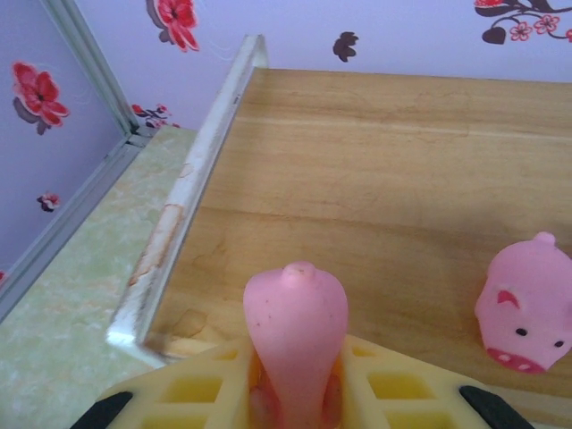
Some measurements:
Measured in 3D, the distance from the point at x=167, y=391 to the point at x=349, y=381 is 34 millimetres.
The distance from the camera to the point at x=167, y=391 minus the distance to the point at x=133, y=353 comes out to -67 millimetres.
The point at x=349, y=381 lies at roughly 65 millimetres from the camera.
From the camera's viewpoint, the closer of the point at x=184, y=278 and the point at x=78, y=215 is the point at x=184, y=278.
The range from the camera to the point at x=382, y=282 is 151 millimetres.
